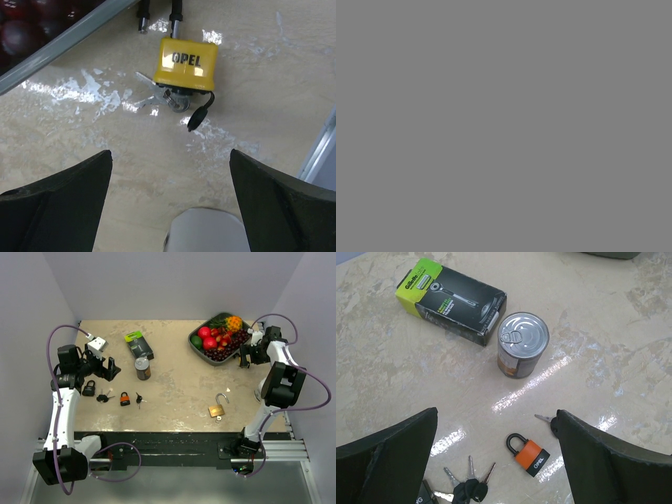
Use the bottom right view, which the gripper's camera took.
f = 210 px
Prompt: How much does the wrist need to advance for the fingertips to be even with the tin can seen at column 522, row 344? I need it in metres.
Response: 0.152

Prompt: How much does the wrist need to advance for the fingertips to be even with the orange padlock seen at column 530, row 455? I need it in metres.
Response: 0.047

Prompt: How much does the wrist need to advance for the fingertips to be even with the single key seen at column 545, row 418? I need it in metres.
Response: 0.112

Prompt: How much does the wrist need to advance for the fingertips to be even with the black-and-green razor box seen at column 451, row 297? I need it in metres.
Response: 0.278

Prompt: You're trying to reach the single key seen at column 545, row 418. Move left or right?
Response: right

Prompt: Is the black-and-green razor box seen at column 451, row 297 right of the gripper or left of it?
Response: left

